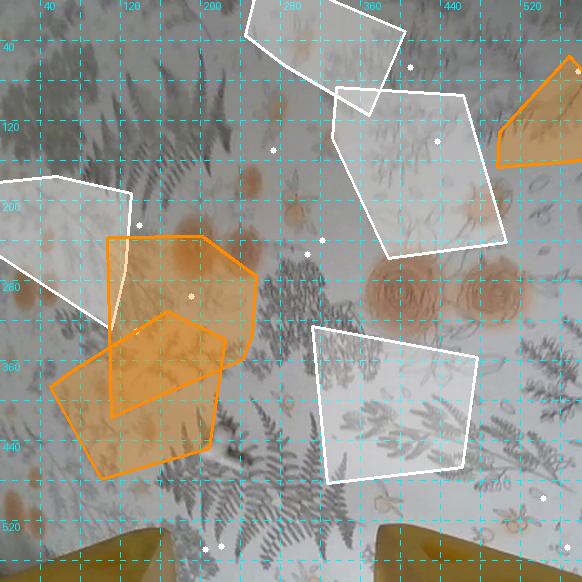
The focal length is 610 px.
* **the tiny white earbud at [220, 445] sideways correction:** 2.7 cm left
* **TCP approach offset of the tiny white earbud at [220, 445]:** 22.0 cm
